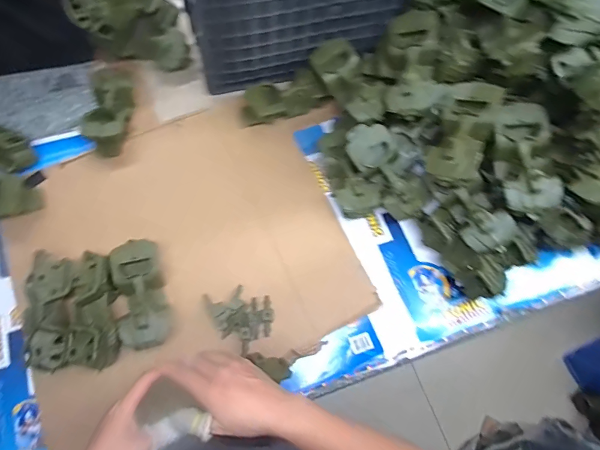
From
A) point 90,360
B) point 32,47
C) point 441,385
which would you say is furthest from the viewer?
point 441,385

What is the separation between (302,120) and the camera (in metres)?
0.79

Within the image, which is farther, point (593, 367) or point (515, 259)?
point (593, 367)

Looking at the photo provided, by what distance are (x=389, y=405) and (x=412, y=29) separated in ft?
2.87

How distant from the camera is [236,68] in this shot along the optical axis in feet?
2.42

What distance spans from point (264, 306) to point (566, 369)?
50.87 inches

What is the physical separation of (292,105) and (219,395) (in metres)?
0.56

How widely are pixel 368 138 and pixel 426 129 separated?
0.13m

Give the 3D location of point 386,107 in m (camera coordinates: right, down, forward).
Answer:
(0.153, -0.209, 0.676)

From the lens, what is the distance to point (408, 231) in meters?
0.73

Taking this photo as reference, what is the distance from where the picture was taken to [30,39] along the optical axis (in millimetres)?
803

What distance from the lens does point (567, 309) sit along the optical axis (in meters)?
1.44

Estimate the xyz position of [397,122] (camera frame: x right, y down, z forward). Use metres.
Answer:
(0.180, -0.191, 0.709)

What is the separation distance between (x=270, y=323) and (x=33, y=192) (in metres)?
0.51

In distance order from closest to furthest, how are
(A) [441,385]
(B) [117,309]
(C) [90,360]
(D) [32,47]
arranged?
(C) [90,360]
(B) [117,309]
(D) [32,47]
(A) [441,385]

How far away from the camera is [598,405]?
1.22 m

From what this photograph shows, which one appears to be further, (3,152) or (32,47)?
(32,47)

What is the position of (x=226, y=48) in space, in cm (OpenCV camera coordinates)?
(-13.5, -32.3, 67.4)

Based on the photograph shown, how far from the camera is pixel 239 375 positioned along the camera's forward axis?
0.39 m

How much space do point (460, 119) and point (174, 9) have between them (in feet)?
2.04

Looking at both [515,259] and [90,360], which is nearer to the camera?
[90,360]

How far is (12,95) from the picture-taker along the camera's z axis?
2.565ft

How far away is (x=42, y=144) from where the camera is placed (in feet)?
2.35
